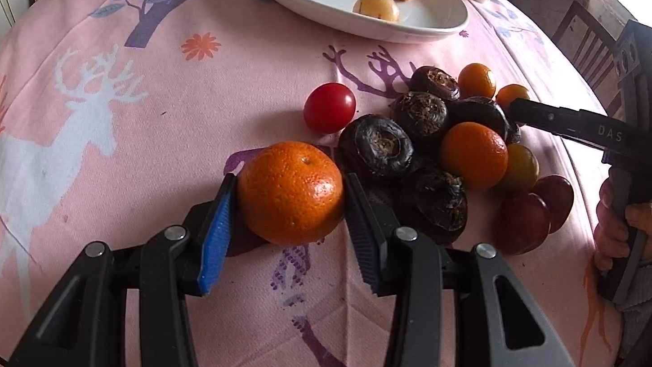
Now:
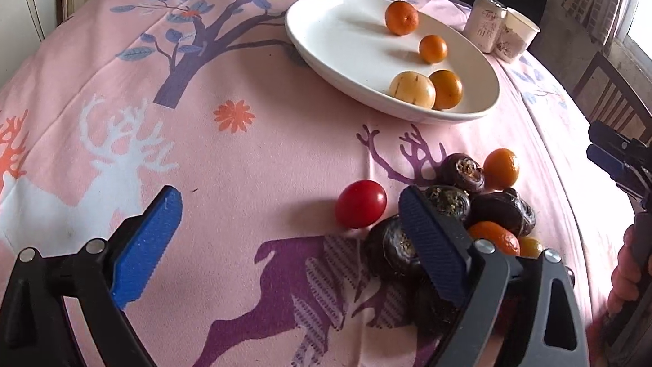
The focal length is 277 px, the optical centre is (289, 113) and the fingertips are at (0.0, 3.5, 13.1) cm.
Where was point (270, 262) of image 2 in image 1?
[239, 173]
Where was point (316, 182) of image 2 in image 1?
[284, 95]
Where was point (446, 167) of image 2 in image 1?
[417, 79]
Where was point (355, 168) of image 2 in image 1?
[323, 81]
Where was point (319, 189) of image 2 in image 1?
[287, 101]
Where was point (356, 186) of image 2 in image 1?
[323, 89]
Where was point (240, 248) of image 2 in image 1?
[208, 161]
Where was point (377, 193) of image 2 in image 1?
[345, 95]
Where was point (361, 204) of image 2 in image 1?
[329, 106]
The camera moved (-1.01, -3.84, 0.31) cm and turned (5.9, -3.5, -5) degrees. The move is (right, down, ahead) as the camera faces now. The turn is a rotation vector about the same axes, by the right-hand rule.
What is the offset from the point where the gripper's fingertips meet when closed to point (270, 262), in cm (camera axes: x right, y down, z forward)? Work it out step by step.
Match in image 1: (239, 173)
Lens distortion: too large to triangulate
Depth by eye ≈ 13.7 cm
Right of the camera ≈ -1.1 cm
Down from the camera ≈ 8.2 cm
From the fingertips = (right, down, depth) − fingertips = (-1.1, 8.2, 13.7) − (0.0, 3.5, 13.1) = (-1.1, 4.7, 0.6) cm
Between the fingers? no
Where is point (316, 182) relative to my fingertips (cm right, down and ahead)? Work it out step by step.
Match in image 1: (284, 95)
Lens distortion: small
With the camera's turn undone = (284, 95) rotated by (-5.9, 3.5, 5) degrees = (301, 124)
Shift in y = 124 − 182 = -58 px
Pixels from centre = 124 − 113 = 11 px
Depth = (focal length × move down − pixels from centre × move ahead) / shift = (277 × (-3.84) − 11 × 0.31) / (-58) = (-1063.68 − 3.41) / (-58) = -1067.09 / (-58) = 18.4 cm
Right of the camera = (x − centre x) × depth / focal length = (316 − 289) × 18.4 / 277 = 1.8 cm
Down from the camera = (y − centre y) × depth / focal length = (182 − 113) × 18.4 / 277 = 4.6 cm
From the fingertips = (right, down, depth) − fingertips = (1.8, 4.6, 18.4) − (0.0, 3.5, 13.1) = (1.8, 1.1, 5.3) cm
Between the fingers? no
